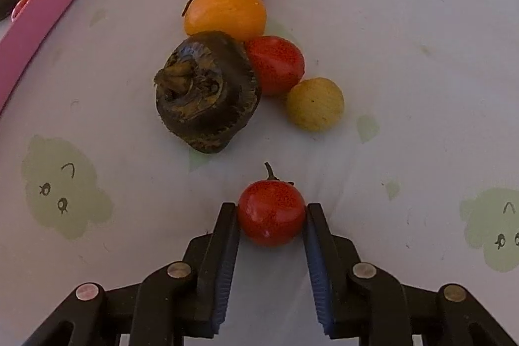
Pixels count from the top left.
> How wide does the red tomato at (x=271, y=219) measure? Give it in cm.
2.7 cm.
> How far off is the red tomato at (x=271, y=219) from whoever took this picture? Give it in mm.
107 mm.
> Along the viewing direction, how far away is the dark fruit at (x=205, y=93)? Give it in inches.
4.5 in.
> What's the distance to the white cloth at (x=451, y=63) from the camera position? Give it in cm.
15.4 cm.
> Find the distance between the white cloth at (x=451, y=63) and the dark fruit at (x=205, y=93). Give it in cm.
14.0 cm.
